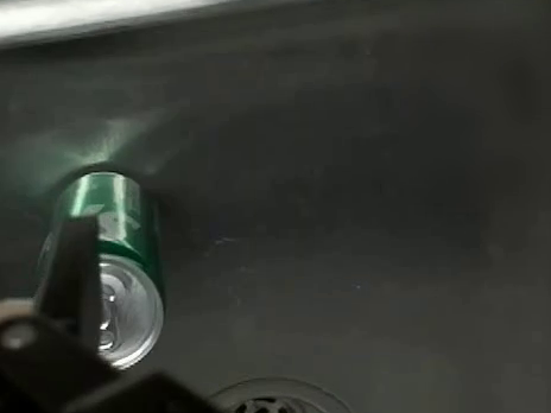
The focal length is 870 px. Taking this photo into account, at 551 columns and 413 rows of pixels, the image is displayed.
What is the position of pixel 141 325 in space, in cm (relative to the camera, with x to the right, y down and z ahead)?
(-5.7, 5.0, 36.6)

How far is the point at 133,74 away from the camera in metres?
0.42

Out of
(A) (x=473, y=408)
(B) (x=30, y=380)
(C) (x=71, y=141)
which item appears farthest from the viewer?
(A) (x=473, y=408)

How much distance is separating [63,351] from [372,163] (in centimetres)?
35.6

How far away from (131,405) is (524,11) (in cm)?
38.0

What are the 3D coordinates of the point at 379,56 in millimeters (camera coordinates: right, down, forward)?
(50, -75, 437)

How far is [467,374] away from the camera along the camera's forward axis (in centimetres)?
50.5

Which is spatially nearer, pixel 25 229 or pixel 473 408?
pixel 25 229

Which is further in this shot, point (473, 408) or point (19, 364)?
point (473, 408)

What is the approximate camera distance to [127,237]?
377mm

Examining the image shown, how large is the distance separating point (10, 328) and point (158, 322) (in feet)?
0.84

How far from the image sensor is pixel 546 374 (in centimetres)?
50.5

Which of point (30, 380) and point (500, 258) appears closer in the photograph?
point (30, 380)

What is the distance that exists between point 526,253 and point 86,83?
248 mm

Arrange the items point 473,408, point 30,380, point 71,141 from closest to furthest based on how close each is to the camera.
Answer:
point 30,380
point 71,141
point 473,408

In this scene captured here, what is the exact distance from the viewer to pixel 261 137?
0.44 meters

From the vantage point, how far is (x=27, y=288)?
0.45 m

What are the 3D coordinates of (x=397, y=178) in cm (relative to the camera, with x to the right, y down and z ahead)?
(6.2, -1.5, 46.1)

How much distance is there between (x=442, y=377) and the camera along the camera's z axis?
1.653ft

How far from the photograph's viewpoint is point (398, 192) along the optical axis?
464mm

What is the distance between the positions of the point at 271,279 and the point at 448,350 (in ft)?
0.35

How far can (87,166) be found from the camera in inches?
17.17
